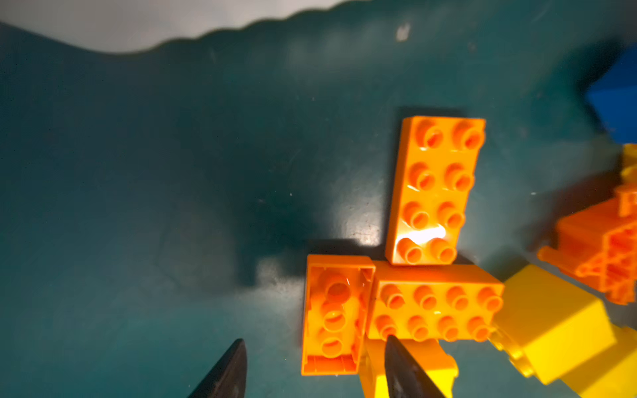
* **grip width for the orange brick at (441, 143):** 3.4 cm.
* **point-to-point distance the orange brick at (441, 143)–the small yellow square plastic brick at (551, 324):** 10.1 cm.
